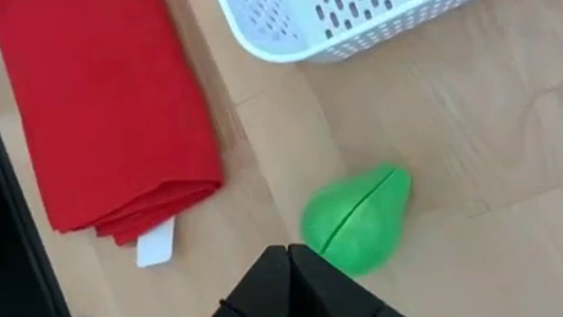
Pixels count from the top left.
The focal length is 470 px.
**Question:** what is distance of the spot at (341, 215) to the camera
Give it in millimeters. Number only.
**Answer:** 225

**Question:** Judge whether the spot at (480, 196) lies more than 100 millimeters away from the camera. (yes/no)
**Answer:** yes

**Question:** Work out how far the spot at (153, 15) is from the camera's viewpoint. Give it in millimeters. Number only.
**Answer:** 280

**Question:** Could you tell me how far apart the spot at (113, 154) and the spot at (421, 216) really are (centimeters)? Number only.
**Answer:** 19.2

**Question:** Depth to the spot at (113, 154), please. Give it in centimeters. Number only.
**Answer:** 29.5

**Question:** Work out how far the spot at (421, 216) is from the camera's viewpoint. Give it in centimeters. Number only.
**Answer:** 25.6

